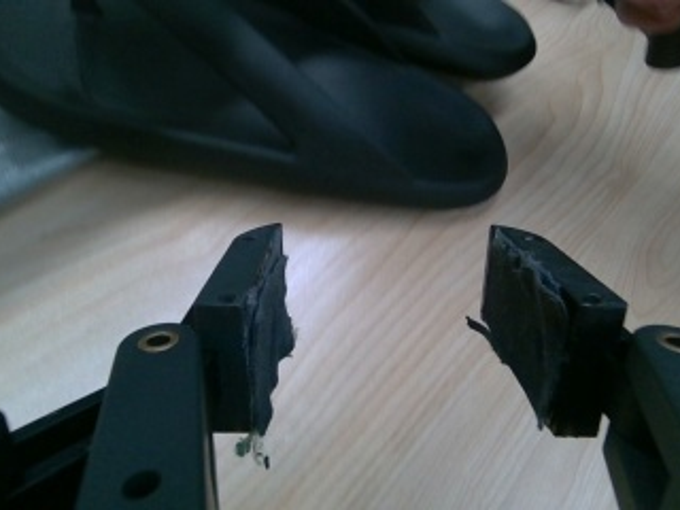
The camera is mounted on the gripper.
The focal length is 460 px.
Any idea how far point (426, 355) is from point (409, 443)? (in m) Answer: 0.04 metres.
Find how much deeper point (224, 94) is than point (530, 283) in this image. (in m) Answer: 0.13 metres.
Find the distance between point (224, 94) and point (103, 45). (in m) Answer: 0.06 metres.
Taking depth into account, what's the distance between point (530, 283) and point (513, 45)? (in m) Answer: 0.25 metres.
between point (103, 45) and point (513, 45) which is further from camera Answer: Point (513, 45).
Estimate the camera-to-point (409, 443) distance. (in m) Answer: 0.20 metres.
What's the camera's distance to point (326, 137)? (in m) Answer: 0.22 metres.
